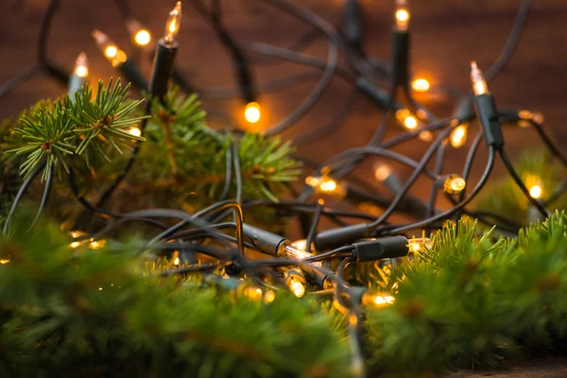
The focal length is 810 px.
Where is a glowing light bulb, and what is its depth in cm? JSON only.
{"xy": [296, 253], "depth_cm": 30.1}
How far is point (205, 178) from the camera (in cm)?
36.1
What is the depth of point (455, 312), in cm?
25.1
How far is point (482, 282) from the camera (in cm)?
25.7
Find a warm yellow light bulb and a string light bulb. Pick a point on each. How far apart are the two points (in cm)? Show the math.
Warm yellow light bulb: at (109, 48), depth ≈ 38.3 cm
String light bulb: at (327, 184), depth ≈ 38.0 cm
Gap across the image ≈ 12.2 cm
Depth gap = 38.3 - 38.0 = 0.3 cm
Straight-line distance = √(gap across the image² + depth gap²) = √(12.2² + 0.3²) = 12.2 cm
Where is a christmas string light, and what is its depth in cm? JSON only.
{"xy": [118, 59], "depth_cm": 39.1}
